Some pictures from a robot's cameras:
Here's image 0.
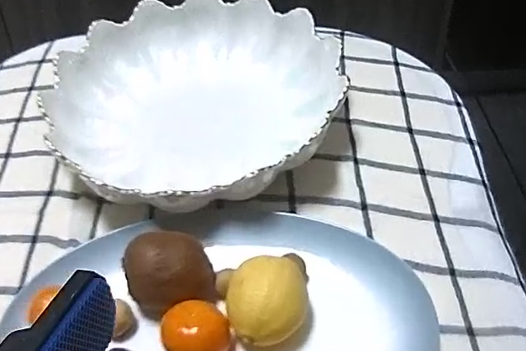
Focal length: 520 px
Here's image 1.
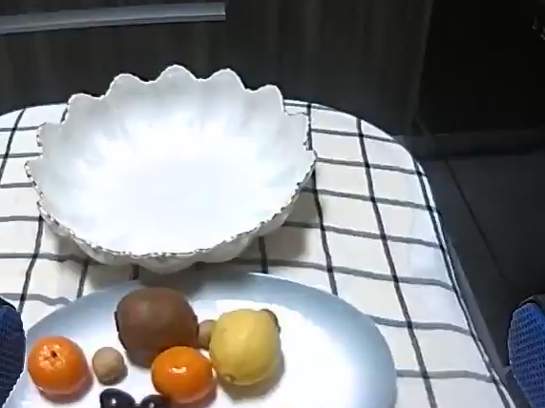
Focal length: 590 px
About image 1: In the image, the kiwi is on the left.
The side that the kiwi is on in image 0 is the left.
